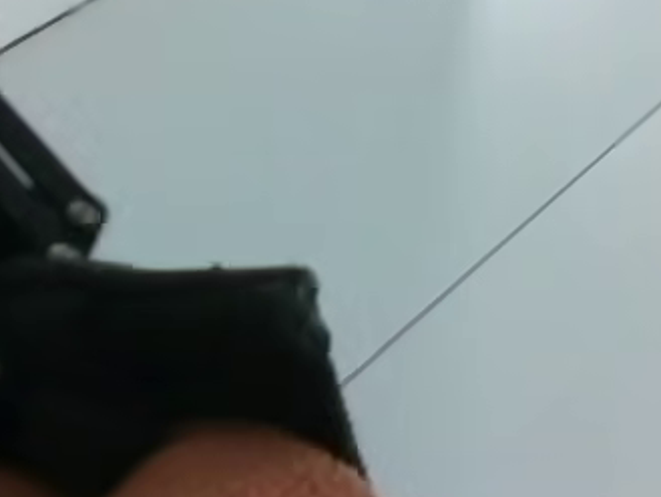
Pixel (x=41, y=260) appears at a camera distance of 15.4 cm.
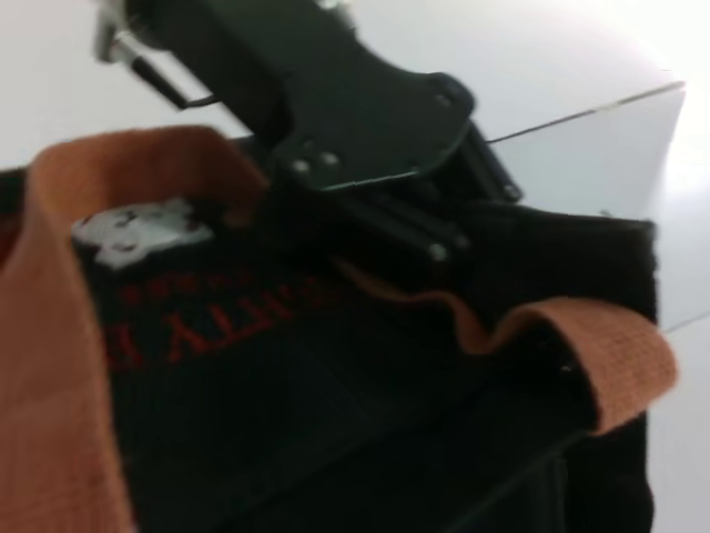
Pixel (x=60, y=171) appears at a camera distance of 13.7 cm.
